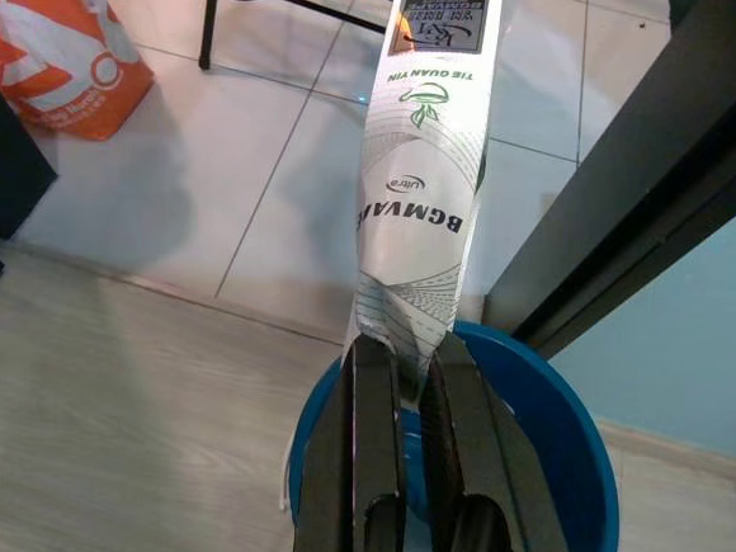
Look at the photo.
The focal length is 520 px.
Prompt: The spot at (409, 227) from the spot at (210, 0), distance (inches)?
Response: 42.0 in

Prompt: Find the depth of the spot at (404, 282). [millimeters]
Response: 97 mm

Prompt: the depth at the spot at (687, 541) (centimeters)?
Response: 75.1 cm

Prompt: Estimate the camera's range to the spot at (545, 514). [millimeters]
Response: 67 mm

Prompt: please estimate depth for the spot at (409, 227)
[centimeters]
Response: 10.1 cm

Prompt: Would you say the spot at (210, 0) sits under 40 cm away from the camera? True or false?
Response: False

